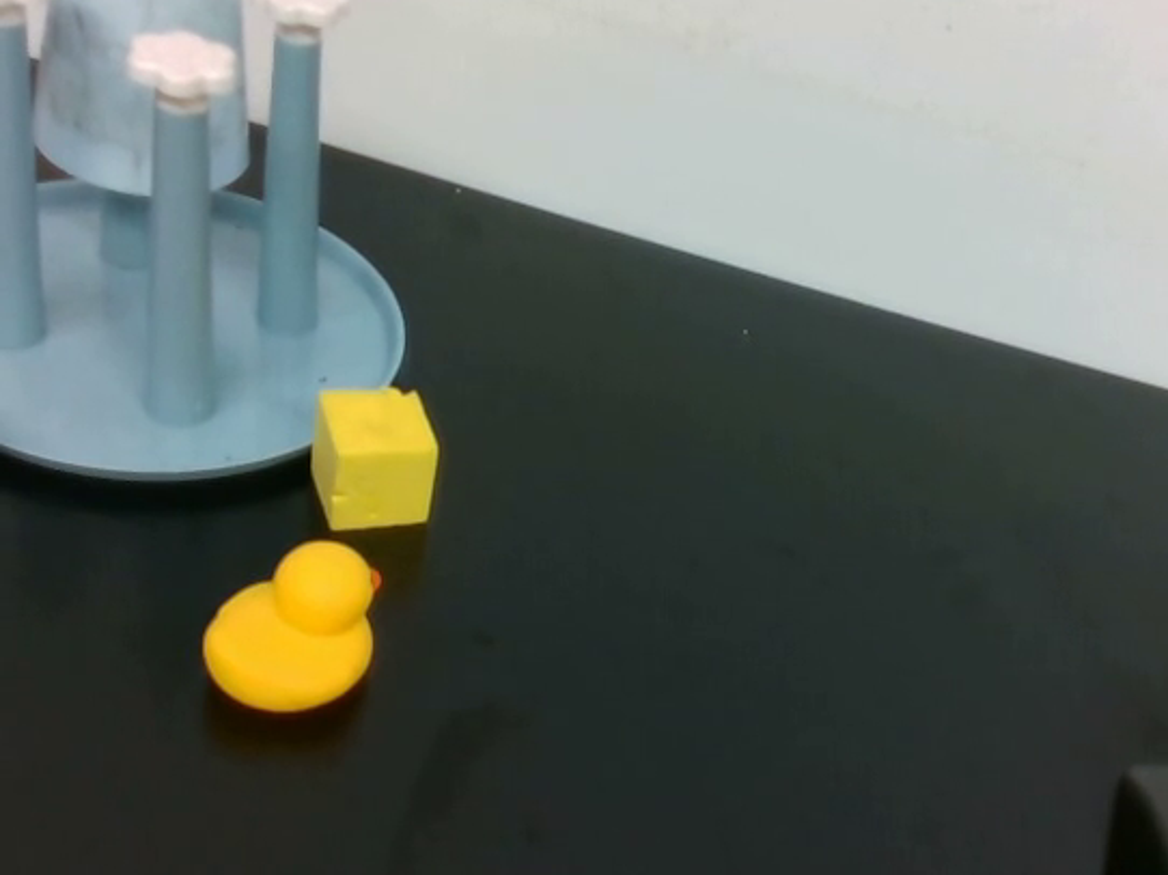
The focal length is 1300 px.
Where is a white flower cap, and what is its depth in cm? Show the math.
Location: (184, 65)
Edge pixels: (128, 66), (235, 66)
Apparent span = 235 − 128 = 107 px
Real span ≈ 2.6 cm
Distance = focal length × real span ÷ apparent span = 1300 × 2.6 ÷ 107 = 31.6 cm
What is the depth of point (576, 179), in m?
0.54
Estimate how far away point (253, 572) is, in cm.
36.2
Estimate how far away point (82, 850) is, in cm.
29.0
